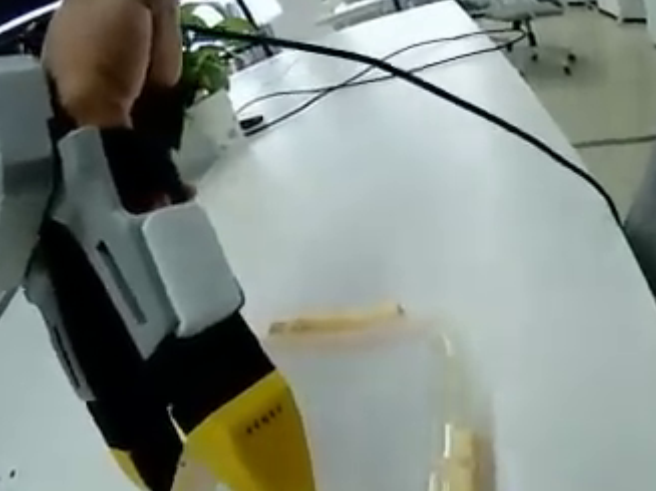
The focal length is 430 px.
Please tell me the depth of point (x=402, y=367) as seen from the camera. -> 0.230 metres
Does the camera see point (x=366, y=343) at a greater distance than the green plant seen at (x=215, y=51)? -> no
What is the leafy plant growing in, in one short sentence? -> The leafy plant is in a white pot.
Between the white table seen at (x=552, y=283) and point (x=654, y=71), how much farther out is the latter? -> 1.998 metres
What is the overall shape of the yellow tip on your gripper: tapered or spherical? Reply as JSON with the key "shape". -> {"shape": "tapered"}
Compared with point (x=41, y=181), is point (x=368, y=37) closer to the camera? -> no
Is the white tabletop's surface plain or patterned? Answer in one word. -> Plain
